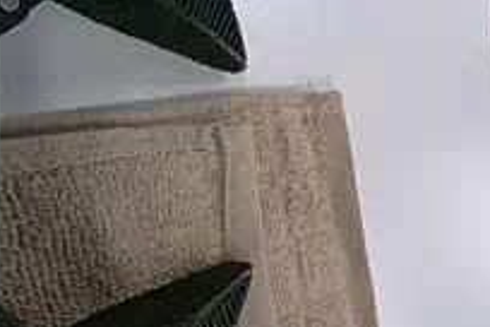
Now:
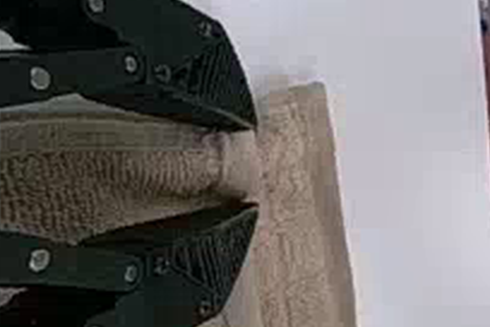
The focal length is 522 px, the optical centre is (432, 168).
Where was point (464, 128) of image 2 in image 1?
[482, 126]
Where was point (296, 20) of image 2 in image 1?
[310, 15]
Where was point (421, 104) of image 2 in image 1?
[438, 102]
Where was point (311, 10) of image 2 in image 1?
[325, 5]
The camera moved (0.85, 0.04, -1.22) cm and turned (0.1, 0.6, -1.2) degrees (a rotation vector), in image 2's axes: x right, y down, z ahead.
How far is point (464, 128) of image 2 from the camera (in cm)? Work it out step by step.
Same point in image 1: (482, 126)
Lens distortion: small
Corrected for the turn = (482, 126) rotated by (-0.1, -0.6, 1.2) degrees = (477, 128)
Parallax in x = 477 - 464 = 13 px
Pixels from centre = 477 - 432 = 45 px
Depth = (focal length × move right - pixels from centre × move ahead) / parallax = (522 × 0.85 - 45 × (-1.22)) / 13 = (443.7 - (-54.9)) / 13 = 498.6 / 13 = 38.4 cm
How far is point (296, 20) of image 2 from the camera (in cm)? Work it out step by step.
Same point in image 1: (310, 15)
Lens distortion: small
Corrected for the turn = (310, 15) rotated by (-0.1, -0.6, 1.2) degrees = (308, 13)
Parallax in x = 308 - 296 = 12 px
Pixels from centre = 308 - 432 = -124 px
Depth = (focal length × move right - pixels from centre × move ahead) / parallax = (522 × 0.85 - (-124) × (-1.22)) / 12 = (443.7 - 151.28) / 12 = 292.42 / 12 = 24.4 cm
